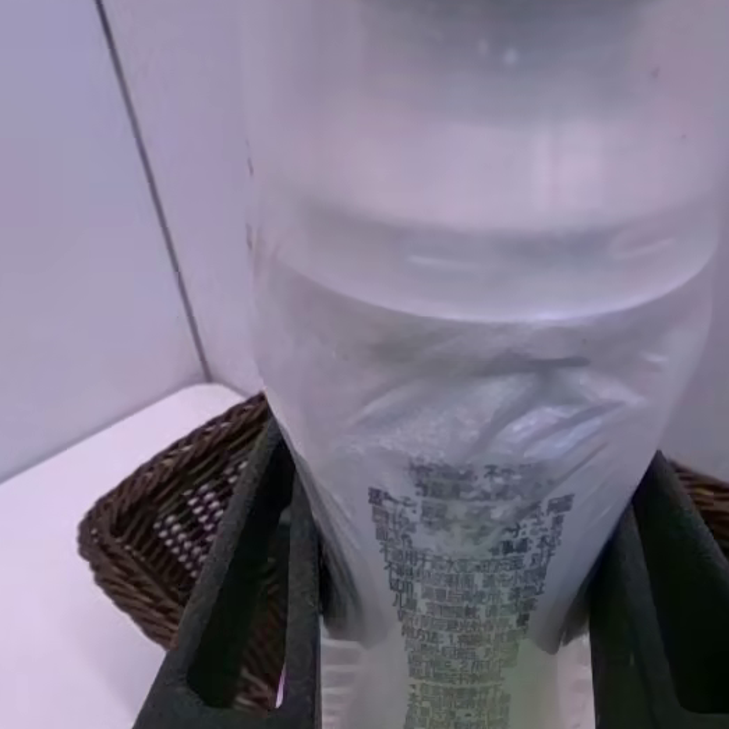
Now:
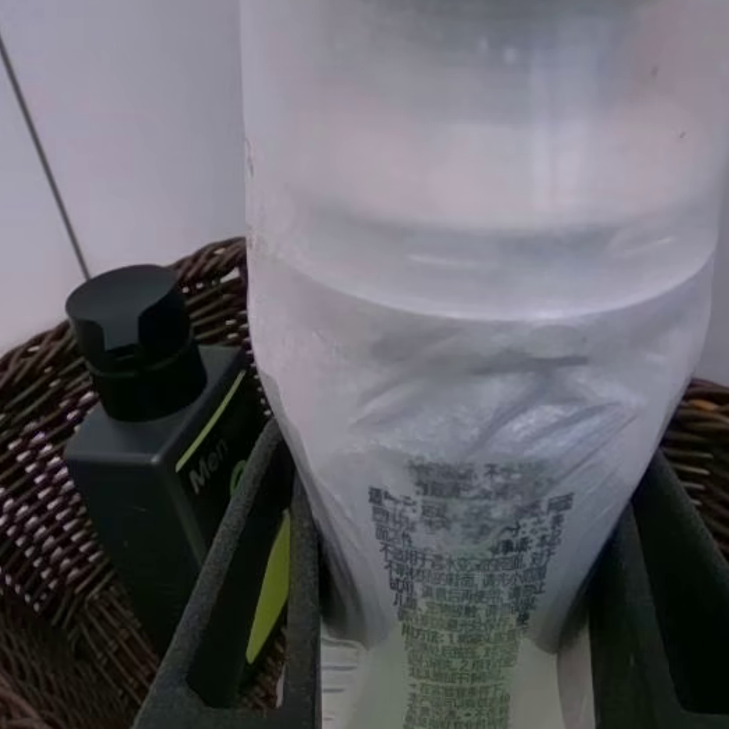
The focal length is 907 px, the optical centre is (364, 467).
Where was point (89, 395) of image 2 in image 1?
[244, 464]
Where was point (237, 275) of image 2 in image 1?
hidden
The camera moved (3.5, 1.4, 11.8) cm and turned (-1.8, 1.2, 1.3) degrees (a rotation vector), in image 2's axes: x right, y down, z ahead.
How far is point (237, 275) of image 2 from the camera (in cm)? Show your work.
In image 1: hidden, so can't triangulate
Depth ~ 37.6 cm
